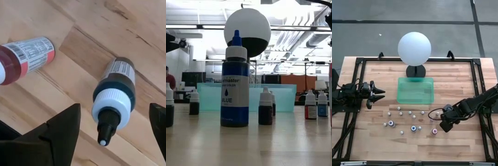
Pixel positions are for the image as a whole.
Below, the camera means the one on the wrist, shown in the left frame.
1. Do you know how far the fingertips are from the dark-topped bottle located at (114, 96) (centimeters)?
~1.2cm
